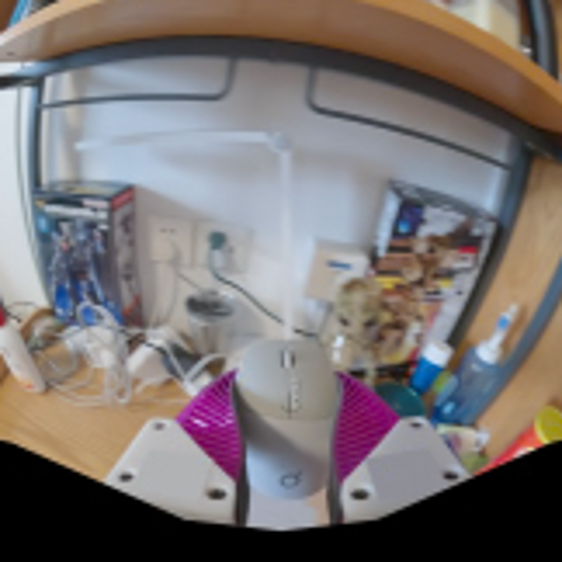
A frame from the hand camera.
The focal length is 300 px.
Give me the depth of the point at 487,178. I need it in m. 0.423m
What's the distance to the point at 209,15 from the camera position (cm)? 16.8cm
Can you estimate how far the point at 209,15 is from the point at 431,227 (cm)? 38.9cm
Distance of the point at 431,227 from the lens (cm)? 40.1cm
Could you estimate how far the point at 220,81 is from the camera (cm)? 37.4cm
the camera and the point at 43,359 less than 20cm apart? no
